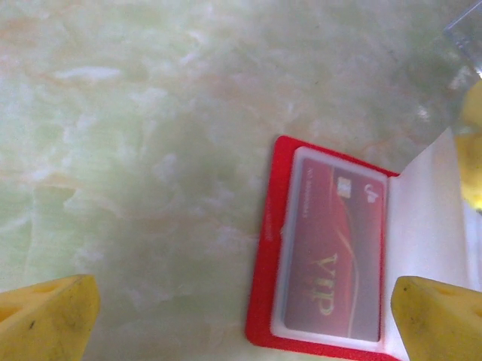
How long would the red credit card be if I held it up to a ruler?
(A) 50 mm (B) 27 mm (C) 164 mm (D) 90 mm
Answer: D
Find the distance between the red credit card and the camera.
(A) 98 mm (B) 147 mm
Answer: B
